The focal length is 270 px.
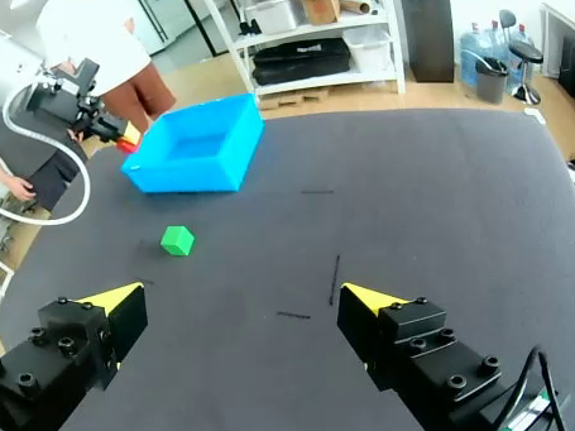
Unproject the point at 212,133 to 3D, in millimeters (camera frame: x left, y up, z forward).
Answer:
(148, 165, 505)

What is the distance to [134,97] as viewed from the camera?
0.947m

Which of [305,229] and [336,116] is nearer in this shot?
[305,229]

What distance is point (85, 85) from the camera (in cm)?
25.3

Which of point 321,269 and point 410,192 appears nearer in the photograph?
point 321,269

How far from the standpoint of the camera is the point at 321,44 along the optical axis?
5.359 feet

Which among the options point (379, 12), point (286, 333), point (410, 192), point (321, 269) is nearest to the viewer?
point (286, 333)

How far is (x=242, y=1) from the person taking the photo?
1.570 m

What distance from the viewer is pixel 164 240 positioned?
340 mm

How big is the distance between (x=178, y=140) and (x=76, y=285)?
0.373 metres

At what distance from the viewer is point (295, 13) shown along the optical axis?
130.4 centimetres

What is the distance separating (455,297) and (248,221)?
0.273 meters

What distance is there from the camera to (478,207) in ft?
0.873

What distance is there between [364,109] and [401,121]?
4.320 ft

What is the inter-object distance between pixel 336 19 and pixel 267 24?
0.438 m

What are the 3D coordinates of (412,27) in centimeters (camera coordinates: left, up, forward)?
(-84.5, 115.0, 124.6)

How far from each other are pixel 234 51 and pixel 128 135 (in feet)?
5.251

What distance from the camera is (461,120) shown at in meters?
0.350

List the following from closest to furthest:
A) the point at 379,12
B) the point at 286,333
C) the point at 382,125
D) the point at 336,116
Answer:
the point at 286,333
the point at 382,125
the point at 336,116
the point at 379,12

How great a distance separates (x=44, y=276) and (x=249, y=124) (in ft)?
1.848

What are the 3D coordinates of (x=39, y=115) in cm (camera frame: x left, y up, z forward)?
(31.9, 12.7, 21.7)

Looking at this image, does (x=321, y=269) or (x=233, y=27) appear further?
(x=233, y=27)

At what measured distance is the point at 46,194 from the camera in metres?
0.933
